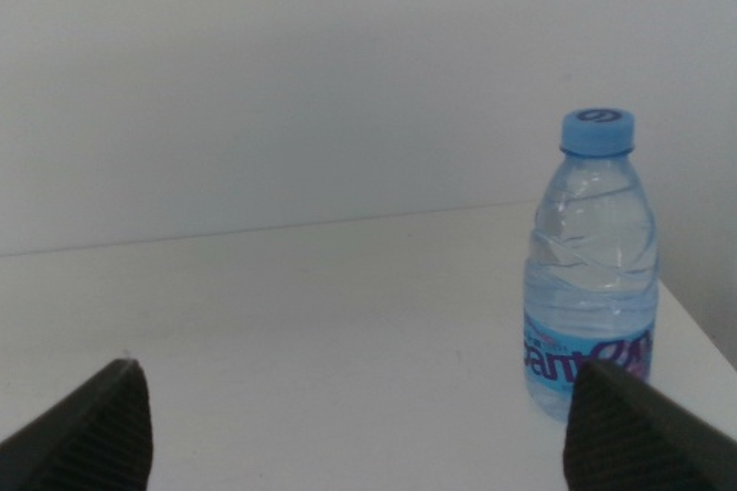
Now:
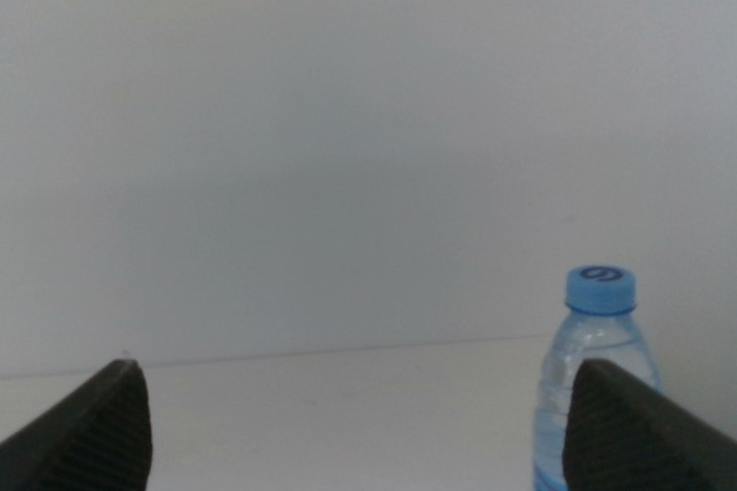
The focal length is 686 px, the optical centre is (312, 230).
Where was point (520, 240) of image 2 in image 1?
[516, 101]
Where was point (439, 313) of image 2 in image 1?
[432, 180]
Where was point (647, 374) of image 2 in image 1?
[643, 222]
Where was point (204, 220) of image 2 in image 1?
[187, 90]
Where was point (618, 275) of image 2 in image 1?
[617, 116]
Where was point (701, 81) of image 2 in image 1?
out of view
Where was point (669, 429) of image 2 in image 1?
on the gripper
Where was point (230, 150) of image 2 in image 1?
[210, 12]
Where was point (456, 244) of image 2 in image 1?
[449, 108]
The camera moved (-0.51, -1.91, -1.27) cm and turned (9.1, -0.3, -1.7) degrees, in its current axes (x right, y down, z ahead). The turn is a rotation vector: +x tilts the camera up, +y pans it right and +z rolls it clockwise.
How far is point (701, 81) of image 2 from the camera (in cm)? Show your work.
Match in image 1: out of view, so can't triangulate
Estimated depth ≈ 58.1 cm
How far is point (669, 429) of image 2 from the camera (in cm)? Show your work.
Match in image 1: it moves with the camera, so can't triangulate
Estimated depth ≈ 9.0 cm
